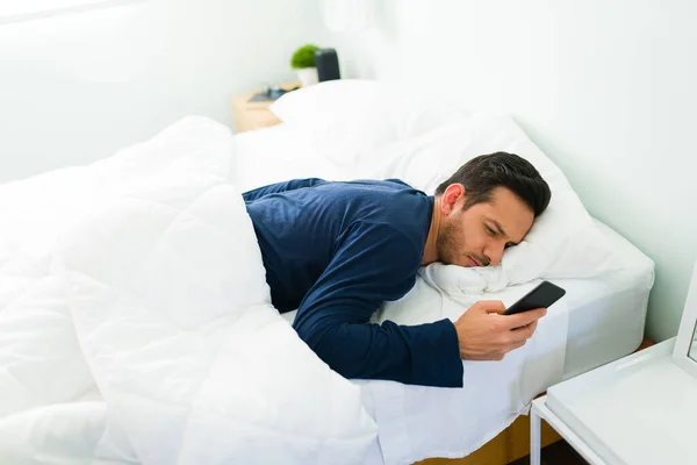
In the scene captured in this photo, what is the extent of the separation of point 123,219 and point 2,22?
69.0 inches

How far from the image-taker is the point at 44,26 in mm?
2352

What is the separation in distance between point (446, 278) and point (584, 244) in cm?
29

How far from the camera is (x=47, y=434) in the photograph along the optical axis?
82cm

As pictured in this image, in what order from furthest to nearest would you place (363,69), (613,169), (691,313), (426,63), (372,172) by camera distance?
(363,69)
(426,63)
(372,172)
(613,169)
(691,313)

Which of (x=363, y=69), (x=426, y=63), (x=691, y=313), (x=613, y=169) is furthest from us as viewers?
(x=363, y=69)

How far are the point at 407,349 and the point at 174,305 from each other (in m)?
0.43

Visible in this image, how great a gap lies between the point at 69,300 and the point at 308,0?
2.13 metres

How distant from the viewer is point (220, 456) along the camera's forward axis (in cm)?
84

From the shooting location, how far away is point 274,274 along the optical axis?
1.18 meters

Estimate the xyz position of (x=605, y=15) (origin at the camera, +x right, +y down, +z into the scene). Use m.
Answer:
(0.54, -0.45, 1.16)

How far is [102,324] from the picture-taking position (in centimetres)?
93

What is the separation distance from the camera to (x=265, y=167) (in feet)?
5.69

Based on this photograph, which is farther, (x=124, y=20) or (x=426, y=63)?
(x=124, y=20)

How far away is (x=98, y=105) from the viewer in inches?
99.7

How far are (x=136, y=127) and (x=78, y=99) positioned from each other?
0.27 m

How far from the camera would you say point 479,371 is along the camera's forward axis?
104 cm

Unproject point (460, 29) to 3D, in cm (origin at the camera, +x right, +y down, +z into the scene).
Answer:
(33, -60, 164)

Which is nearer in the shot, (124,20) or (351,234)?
(351,234)

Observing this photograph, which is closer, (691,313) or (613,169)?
(691,313)

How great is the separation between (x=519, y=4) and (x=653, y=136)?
49cm

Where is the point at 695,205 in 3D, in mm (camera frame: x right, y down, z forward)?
(673, -53, 1076)

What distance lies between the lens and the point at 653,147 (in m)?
1.13
